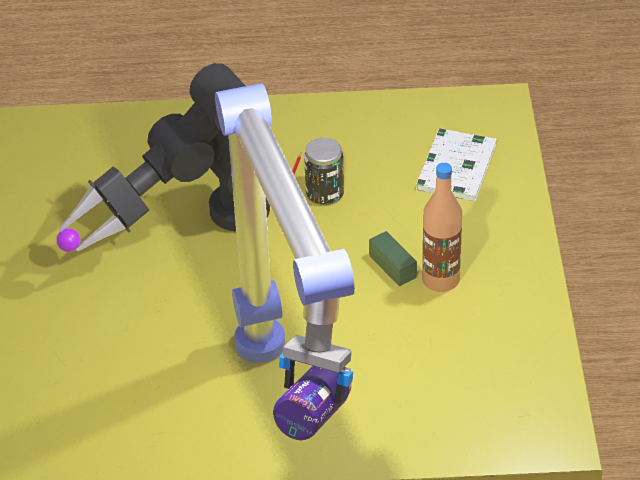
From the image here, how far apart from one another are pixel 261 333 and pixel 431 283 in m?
0.376

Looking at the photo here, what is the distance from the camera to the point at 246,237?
312.4 centimetres

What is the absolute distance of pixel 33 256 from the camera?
3570mm

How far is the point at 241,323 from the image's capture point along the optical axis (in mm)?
3267

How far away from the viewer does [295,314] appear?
3.433 metres

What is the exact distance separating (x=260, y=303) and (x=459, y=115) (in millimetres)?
829

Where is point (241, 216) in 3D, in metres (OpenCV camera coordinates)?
(-0.140, -0.042, 3.090)

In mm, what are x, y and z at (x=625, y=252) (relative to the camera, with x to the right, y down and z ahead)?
(815, 33, 4625)

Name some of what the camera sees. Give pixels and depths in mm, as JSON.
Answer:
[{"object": "book", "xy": [463, 160], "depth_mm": 3717}]

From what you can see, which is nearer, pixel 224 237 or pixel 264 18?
pixel 224 237

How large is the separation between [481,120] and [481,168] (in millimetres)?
177

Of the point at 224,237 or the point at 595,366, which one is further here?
the point at 595,366

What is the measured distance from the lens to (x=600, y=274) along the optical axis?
457.0 centimetres

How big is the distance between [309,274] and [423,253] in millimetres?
766

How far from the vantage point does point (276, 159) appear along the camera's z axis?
111.74 inches

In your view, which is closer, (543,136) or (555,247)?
(555,247)

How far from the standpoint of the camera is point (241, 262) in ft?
10.447

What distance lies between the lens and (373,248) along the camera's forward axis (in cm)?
351.0
